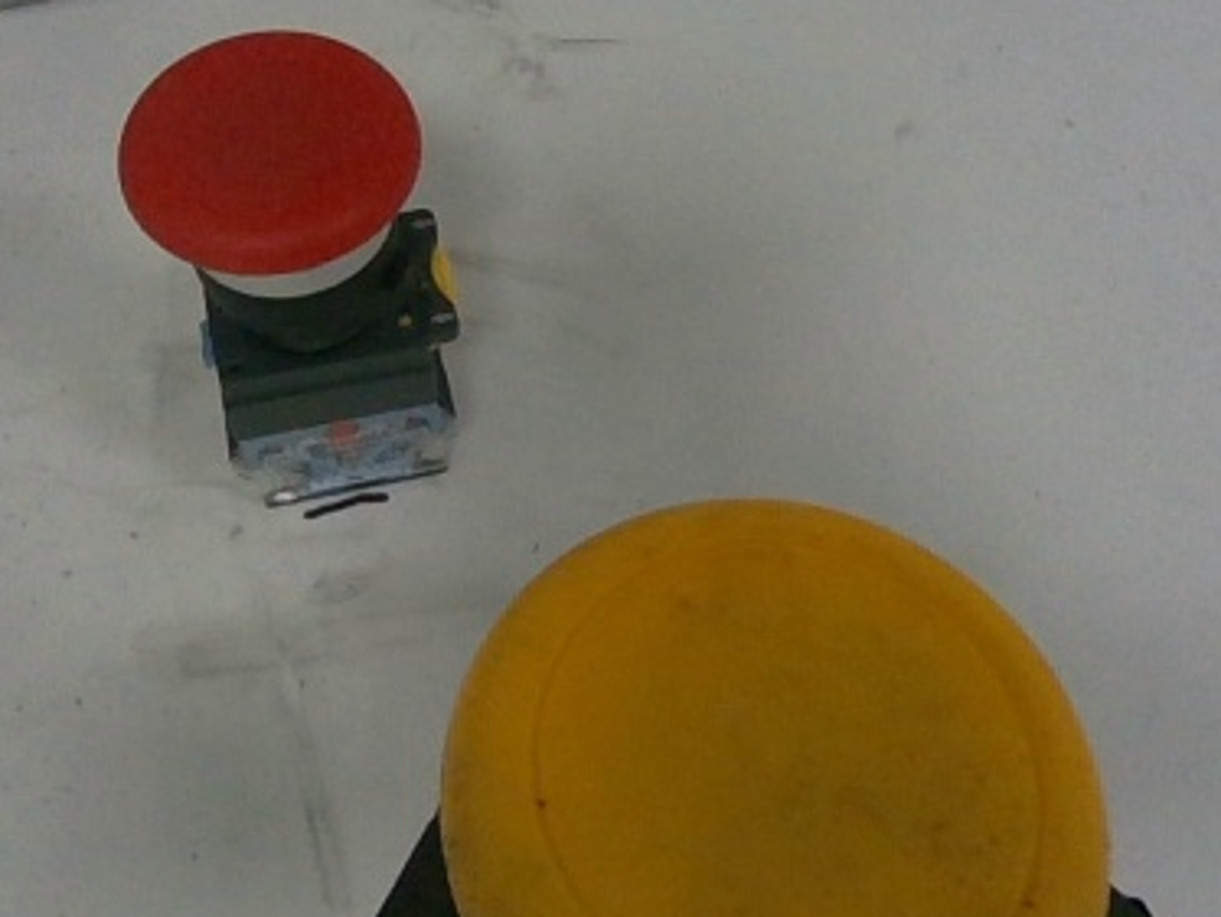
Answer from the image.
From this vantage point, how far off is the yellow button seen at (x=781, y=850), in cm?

6.6 centimeters.

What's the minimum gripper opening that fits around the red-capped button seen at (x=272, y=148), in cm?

3.8 centimeters.

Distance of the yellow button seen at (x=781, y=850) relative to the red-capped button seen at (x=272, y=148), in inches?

4.9 inches.

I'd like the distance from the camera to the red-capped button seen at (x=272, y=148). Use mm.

165 millimeters.

